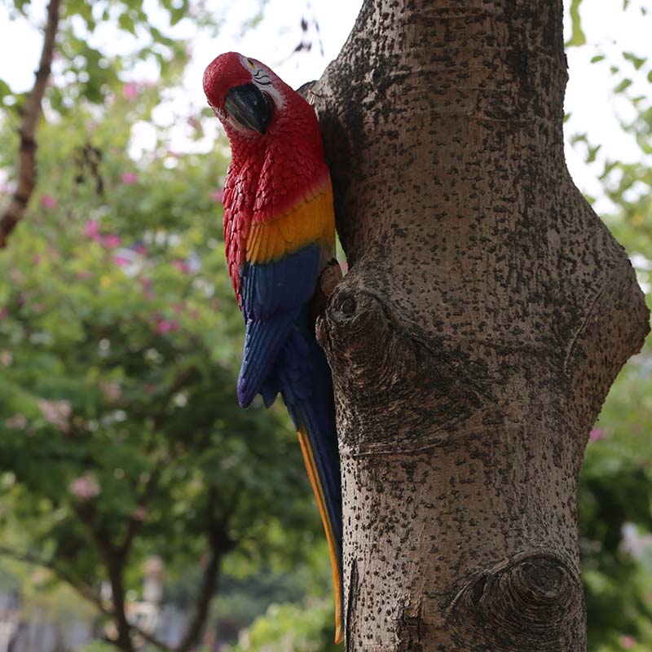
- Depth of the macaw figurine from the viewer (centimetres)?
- ~80.3 cm
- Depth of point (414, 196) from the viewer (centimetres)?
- ~74.8 cm
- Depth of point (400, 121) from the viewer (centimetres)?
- ~75.8 cm
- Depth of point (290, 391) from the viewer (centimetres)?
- ~81.6 cm
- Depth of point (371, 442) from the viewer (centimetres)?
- ~70.6 cm
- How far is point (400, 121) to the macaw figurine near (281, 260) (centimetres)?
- ~11.6 cm
